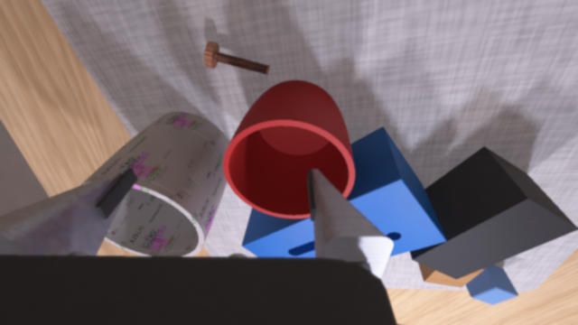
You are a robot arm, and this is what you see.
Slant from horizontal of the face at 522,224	0 deg
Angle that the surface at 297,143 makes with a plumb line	90 deg
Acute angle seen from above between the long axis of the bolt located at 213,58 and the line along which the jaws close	13 deg
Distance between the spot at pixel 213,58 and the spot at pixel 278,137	68 mm
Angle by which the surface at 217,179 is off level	88 deg
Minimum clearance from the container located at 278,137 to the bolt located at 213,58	8 mm
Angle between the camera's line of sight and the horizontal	50 deg
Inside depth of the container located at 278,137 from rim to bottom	55 mm
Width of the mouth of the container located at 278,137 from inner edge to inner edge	64 mm
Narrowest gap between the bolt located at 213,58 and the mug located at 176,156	42 mm
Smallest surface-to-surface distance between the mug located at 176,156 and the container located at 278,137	18 mm
